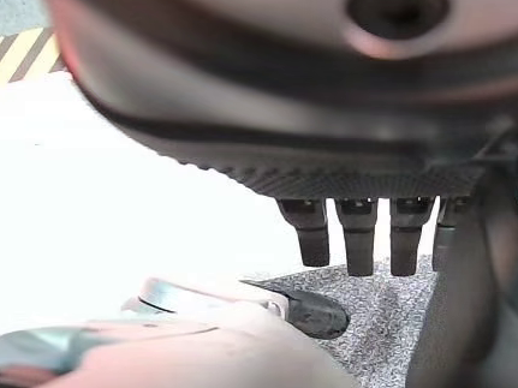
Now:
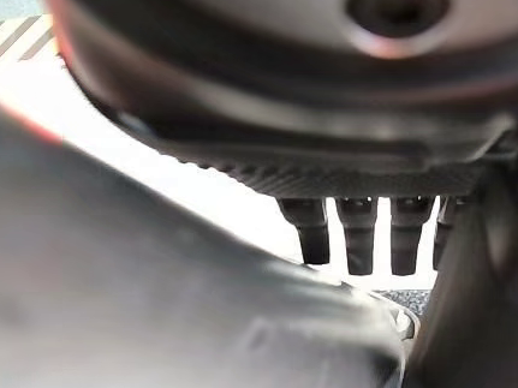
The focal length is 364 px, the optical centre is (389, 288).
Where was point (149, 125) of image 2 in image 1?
on the gripper
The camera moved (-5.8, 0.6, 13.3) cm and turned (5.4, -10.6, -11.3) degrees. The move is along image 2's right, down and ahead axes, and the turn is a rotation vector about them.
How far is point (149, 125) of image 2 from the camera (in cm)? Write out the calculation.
In image 1: it moves with the camera, so can't triangulate
Depth ≈ 6.3 cm
